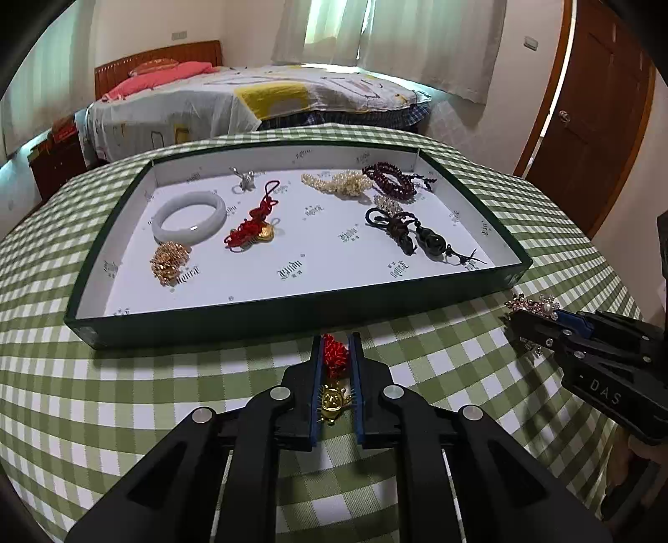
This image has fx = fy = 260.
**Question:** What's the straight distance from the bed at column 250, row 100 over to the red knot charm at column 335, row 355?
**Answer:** 53.5 cm.

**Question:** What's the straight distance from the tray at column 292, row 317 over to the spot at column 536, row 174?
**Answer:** 187.0 cm.

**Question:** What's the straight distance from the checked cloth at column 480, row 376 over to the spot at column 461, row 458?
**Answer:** 10.0 cm.

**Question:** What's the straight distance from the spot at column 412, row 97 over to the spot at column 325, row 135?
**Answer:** 114.2 cm.

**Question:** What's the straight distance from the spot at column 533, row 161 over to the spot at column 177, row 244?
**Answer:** 188.3 cm.

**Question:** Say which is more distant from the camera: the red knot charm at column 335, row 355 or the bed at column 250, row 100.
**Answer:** The bed.

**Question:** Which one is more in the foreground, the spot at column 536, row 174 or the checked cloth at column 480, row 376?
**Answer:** The checked cloth at column 480, row 376.

